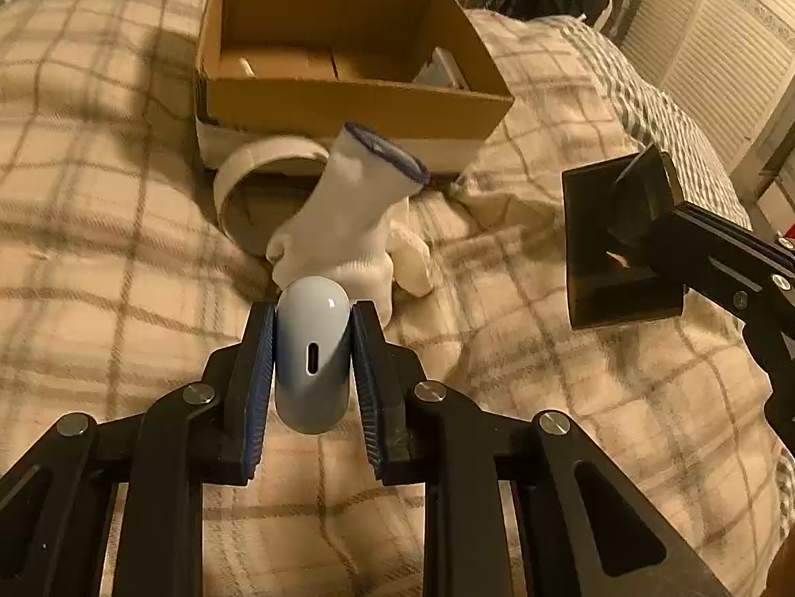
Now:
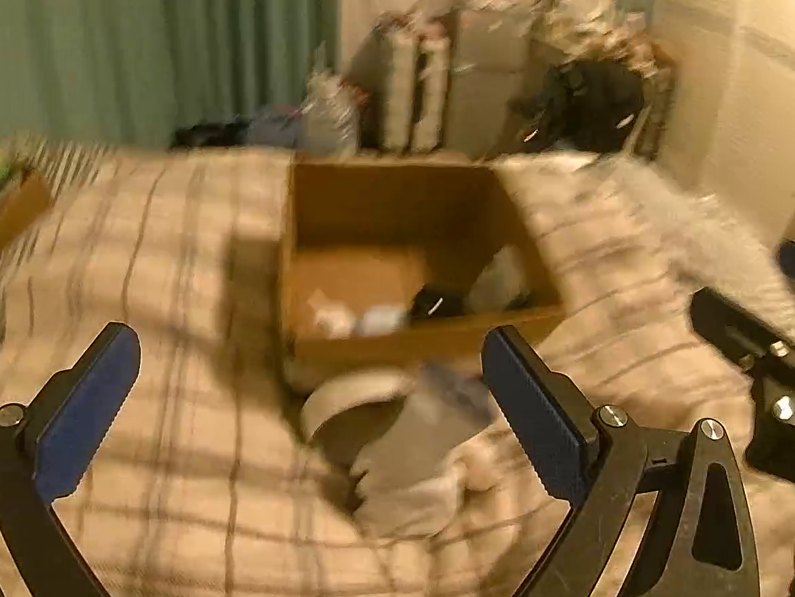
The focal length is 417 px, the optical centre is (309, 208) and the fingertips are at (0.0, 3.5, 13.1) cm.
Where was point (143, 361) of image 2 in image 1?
[47, 135]
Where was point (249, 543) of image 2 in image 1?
[144, 328]
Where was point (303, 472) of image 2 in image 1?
[212, 256]
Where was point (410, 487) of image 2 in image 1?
[331, 270]
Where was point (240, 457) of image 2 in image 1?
[140, 228]
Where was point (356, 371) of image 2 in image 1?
[275, 136]
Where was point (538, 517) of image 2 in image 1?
[483, 335]
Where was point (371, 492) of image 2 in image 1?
[289, 279]
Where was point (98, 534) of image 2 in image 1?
out of view
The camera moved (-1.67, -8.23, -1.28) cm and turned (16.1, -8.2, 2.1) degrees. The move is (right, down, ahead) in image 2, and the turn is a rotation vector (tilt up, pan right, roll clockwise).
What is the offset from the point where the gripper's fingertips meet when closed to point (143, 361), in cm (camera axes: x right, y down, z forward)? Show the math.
Match in image 1: (47, 135)
Lens distortion: too large to triangulate
Estimated depth ≈ 27.4 cm
Right of the camera ≈ -12.2 cm
Down from the camera ≈ 11.2 cm
Offset = (right, down, depth) - fingertips = (-12.2, 11.2, 27.4) - (0.0, 3.5, 13.1) = (-12.2, 7.7, 14.3) cm
Between the fingers? no
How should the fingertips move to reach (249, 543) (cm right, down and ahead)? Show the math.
Match in image 1: (144, 328)
Lens distortion: too large to triangulate
Estimated depth ≈ 18.0 cm
Right of the camera ≈ -3.4 cm
Down from the camera ≈ 19.1 cm
Offset = (right, down, depth) - fingertips = (-3.4, 19.1, 18.0) - (0.0, 3.5, 13.1) = (-3.4, 15.6, 4.9) cm
Between the fingers? no
